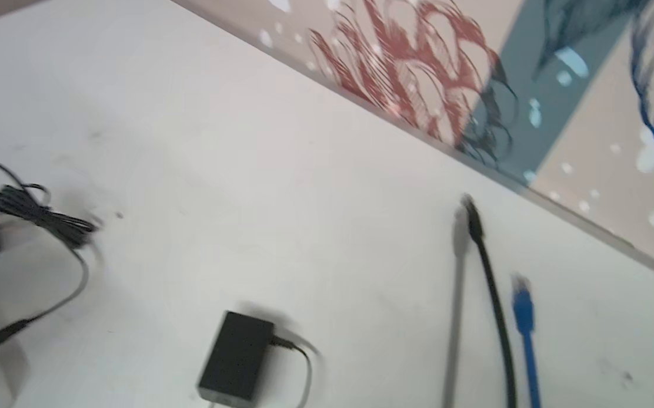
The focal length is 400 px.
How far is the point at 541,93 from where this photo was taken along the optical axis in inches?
15.16

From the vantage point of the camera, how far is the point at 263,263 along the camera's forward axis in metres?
0.313

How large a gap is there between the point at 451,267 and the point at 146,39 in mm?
424

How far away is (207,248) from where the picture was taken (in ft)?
1.040

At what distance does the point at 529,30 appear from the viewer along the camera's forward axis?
0.367m

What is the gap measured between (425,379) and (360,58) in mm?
345

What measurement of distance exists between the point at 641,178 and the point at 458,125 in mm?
177

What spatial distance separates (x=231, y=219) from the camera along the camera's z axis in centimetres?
33.7

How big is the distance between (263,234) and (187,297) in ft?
0.250

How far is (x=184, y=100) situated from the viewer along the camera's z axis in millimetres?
426

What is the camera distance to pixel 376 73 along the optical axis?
475 millimetres

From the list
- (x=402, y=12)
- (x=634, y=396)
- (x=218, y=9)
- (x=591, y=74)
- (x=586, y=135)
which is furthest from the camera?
(x=218, y=9)

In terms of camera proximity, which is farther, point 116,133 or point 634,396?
point 116,133

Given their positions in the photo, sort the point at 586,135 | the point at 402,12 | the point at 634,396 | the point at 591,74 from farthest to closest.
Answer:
the point at 402,12 > the point at 586,135 > the point at 591,74 > the point at 634,396

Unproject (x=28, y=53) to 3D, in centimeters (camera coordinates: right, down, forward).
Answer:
(-32.4, -15.1, 44.4)

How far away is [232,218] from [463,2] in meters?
0.287

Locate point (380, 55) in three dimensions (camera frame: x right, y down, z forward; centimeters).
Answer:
(6.1, -15.6, 46.1)

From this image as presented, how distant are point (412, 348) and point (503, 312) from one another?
85 millimetres

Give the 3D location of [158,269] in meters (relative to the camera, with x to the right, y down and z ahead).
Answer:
(-0.128, 0.047, 0.300)

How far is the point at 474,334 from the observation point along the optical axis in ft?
0.969

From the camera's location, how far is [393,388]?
0.264 meters

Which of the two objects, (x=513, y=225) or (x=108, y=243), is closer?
(x=108, y=243)

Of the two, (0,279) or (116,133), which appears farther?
(116,133)
